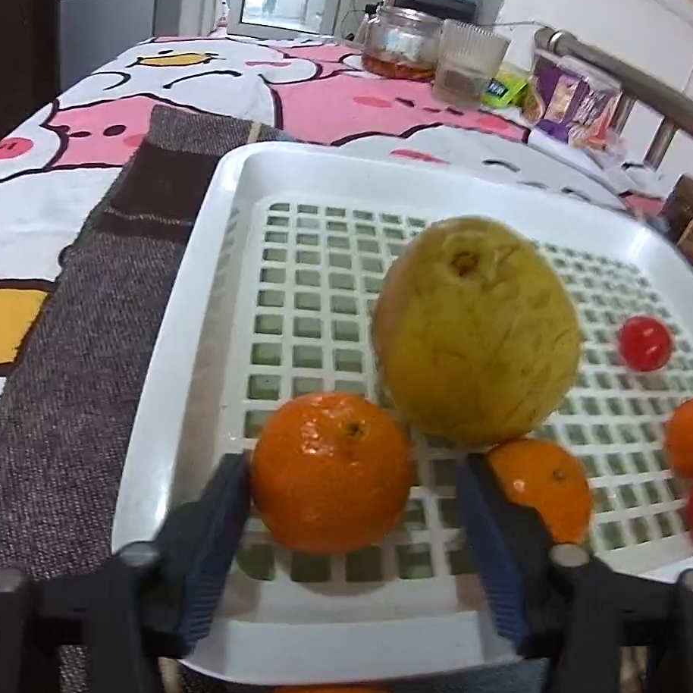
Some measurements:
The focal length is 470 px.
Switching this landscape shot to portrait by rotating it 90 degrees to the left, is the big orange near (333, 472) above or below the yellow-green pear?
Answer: Below
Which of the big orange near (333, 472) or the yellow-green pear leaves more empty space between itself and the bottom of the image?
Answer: The yellow-green pear
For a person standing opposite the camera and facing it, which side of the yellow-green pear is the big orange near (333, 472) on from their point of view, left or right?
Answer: Right
